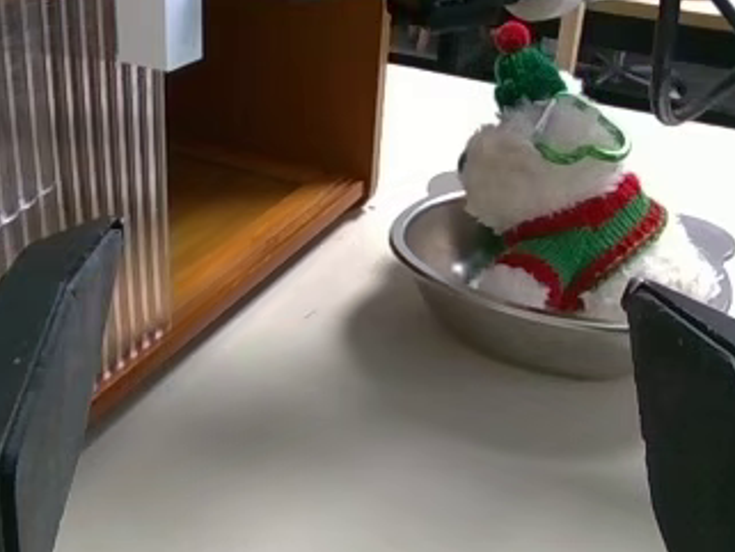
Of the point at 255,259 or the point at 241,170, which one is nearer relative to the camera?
the point at 255,259

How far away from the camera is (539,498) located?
325 millimetres

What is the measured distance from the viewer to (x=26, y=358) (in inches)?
2.94

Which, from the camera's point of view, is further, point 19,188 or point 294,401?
point 294,401

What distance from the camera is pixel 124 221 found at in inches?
12.30

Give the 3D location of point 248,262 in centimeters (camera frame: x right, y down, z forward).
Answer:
(-5.5, -0.6, 41.2)

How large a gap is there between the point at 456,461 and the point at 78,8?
0.20m

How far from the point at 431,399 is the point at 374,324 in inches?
2.27

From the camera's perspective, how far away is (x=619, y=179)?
36.9cm

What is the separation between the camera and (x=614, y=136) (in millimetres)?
365

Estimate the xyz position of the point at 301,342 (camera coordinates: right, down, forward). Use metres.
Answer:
(-0.029, 0.029, 0.398)

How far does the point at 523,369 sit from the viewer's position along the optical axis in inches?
15.37

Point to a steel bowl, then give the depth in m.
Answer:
(470,303), 0.371 m

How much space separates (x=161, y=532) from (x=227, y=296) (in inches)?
4.90

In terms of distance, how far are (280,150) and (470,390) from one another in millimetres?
200

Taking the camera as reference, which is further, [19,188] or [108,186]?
[108,186]

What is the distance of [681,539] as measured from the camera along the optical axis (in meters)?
0.10

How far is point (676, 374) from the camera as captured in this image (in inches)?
3.87
